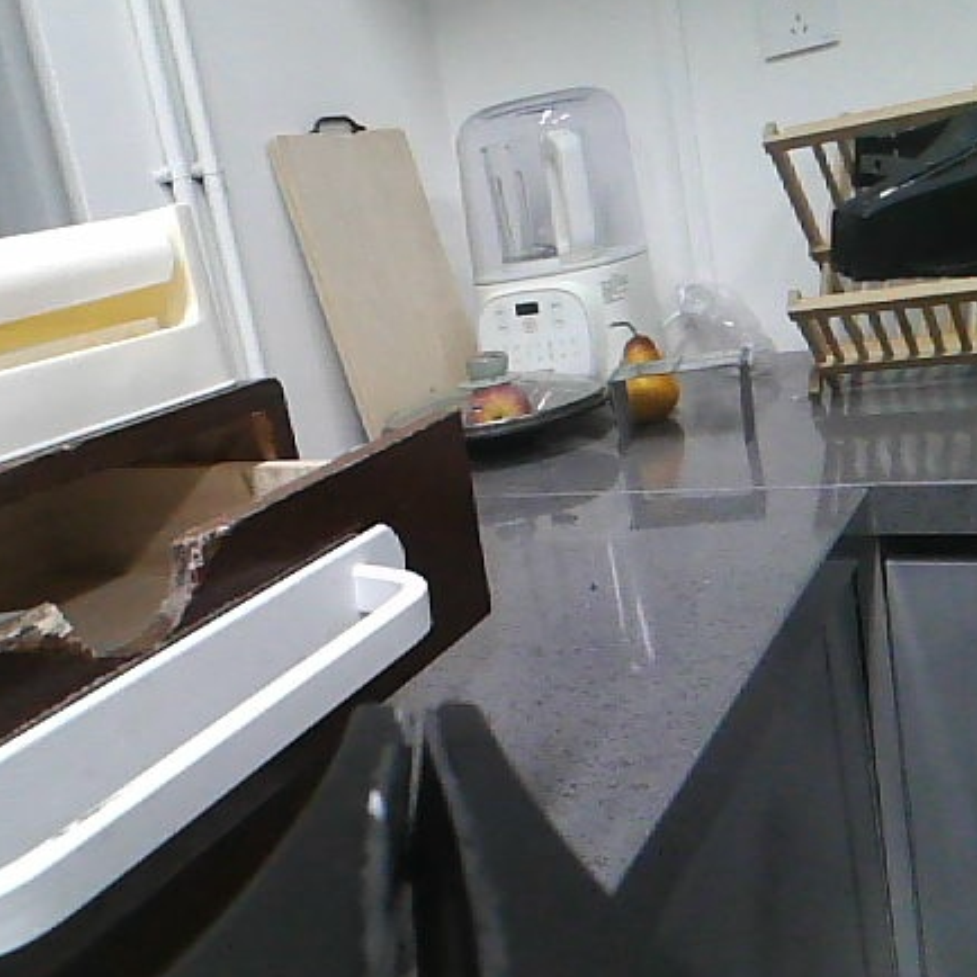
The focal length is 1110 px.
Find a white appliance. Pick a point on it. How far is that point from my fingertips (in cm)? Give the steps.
Where the fingertips would meet: at (409, 784), depth ~ 11.6 cm
White appliance: at (550, 187), depth ~ 134.2 cm
Forward = object depth - fingertip depth = 134.2 - 11.6 = 122.6 cm
Right of the fingertips ~ 16.6 cm
Down from the fingertips ~ -37.2 cm
Distance = sqrt(forward**2 + right**2 + down**2) = sqrt(122.6**2 + 16.6**2 + (-37.2)**2) = 129.2 cm
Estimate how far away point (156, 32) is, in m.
1.11
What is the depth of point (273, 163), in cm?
126.4
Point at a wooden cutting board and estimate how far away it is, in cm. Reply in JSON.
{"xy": [354, 196], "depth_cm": 136.6}
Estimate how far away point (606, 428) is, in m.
1.15
